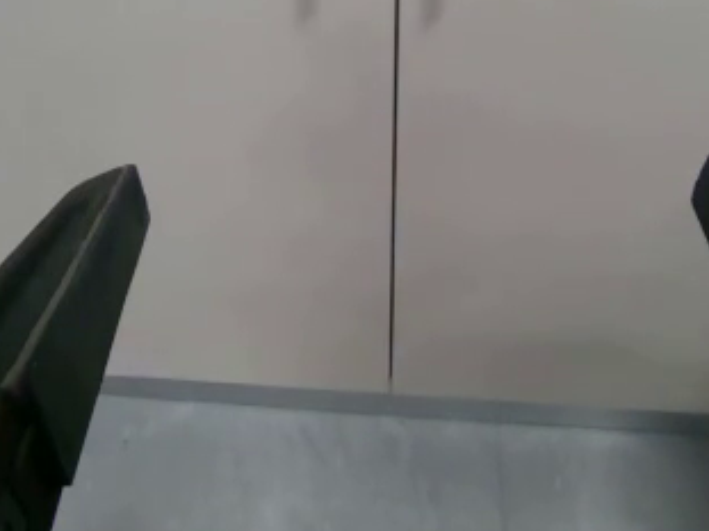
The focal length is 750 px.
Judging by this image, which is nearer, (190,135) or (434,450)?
(190,135)

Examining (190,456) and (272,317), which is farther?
(190,456)

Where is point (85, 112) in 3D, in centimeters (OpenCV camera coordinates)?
(-19.9, -11.4, 55.0)

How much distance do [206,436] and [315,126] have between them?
479 mm

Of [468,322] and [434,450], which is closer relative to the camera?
[468,322]

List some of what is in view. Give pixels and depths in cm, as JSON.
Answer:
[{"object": "cabinet doors", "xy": [600, 142], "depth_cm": 54.1}]

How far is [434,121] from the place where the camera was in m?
0.538

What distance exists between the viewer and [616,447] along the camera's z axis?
2.831 feet

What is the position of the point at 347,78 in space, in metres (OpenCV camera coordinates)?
(-0.004, -0.132, 0.515)

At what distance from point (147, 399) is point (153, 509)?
5.42 inches

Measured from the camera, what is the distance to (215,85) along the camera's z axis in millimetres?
527

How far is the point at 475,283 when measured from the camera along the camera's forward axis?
66.1 cm

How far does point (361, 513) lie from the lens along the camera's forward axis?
0.824 m

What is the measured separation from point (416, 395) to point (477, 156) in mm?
325

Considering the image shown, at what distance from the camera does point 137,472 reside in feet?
2.822

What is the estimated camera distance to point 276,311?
27.78 inches

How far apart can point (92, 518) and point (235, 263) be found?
368 millimetres

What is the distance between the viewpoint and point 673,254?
0.618 meters
